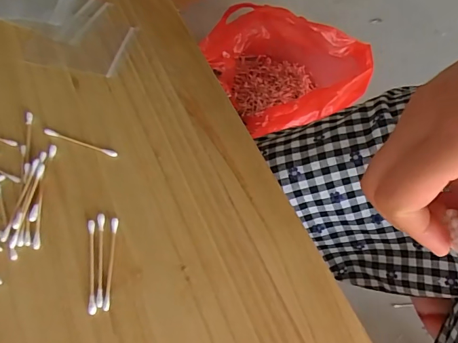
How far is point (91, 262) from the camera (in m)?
0.295
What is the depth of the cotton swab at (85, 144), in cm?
34.7
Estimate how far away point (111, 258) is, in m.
0.296
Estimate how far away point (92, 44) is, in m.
0.404
